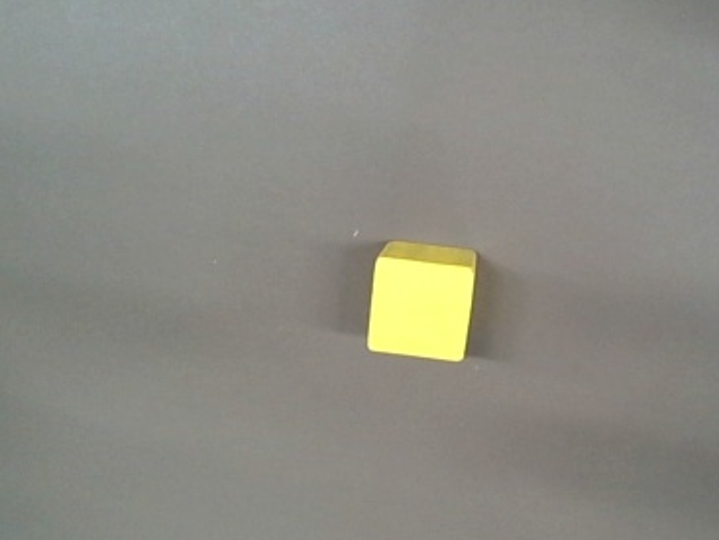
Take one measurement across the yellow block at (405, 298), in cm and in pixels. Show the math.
Real size ≈ 5.3 cm
Endpoints: (369, 294), (474, 307)
Size in the image = √((474 − 369)² + (307 − 294)²) = 106 px
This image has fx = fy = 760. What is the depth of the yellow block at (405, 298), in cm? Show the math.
Depth = focal length × real size / size in the image = 760 × 5.3 / 106 = 38.0 cm
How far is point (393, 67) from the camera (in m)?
0.399
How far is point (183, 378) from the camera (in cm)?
45.2
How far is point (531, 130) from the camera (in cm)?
40.3
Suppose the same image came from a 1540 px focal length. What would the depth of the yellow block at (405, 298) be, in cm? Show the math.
Depth = focal length × real size / size in the image = 1540 × 5.3 / 106 = 77.0 cm
